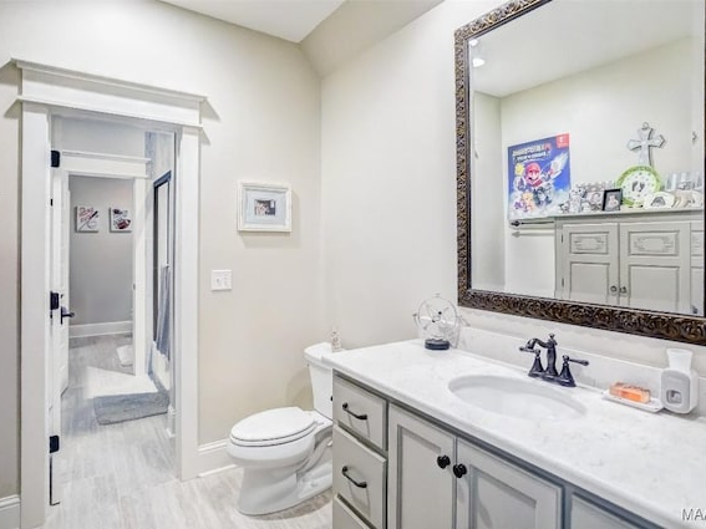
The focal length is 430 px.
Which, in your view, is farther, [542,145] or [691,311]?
[542,145]

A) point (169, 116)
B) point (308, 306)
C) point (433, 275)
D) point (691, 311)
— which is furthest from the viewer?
point (308, 306)

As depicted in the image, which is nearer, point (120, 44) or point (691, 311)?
point (691, 311)

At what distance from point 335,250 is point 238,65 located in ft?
4.16

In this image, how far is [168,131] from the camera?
98.0 inches

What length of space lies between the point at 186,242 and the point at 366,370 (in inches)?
57.2

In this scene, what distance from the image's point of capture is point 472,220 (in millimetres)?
1830

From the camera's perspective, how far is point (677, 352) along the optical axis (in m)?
1.14

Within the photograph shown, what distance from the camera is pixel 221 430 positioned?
102 inches

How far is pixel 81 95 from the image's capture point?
2170 millimetres

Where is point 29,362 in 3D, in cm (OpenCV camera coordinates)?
(-152, 46, 206)

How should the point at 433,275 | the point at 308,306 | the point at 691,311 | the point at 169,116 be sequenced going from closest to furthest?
1. the point at 691,311
2. the point at 433,275
3. the point at 169,116
4. the point at 308,306

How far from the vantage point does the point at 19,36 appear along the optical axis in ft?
6.66

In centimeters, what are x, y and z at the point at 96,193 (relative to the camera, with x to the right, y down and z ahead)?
(-373, -103, 636)

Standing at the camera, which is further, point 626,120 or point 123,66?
point 123,66

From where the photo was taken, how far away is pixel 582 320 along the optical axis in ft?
4.62

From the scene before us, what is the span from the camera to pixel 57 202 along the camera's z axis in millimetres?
2773

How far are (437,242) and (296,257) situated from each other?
1144 mm

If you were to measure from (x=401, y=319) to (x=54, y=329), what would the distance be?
1.78 meters

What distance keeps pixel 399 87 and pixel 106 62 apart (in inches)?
59.0

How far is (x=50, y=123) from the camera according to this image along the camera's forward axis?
2.18 meters

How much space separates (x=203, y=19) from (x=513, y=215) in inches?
81.9

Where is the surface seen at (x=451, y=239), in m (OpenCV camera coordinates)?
(0.45, -0.11, 1.94)
